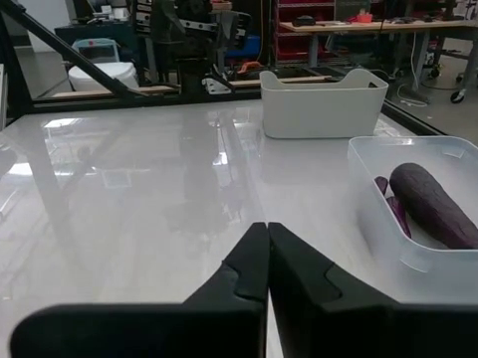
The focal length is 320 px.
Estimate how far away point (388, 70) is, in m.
3.610
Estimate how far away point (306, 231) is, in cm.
32.6
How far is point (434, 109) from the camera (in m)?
3.147
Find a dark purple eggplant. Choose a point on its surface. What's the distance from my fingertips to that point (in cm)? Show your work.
Where the fingertips would meet: at (268, 236), depth ≈ 10.9 cm
Dark purple eggplant: at (431, 208), depth ≈ 29.7 cm
Forward = object depth − fingertip depth = 29.7 − 10.9 = 18.8 cm
Right of the fingertips ≈ 17.0 cm
Down from the fingertips ≈ 0.6 cm
Distance = √(forward² + right² + down²) = √(18.8² + 17.0² + 0.6²) = 25.4 cm
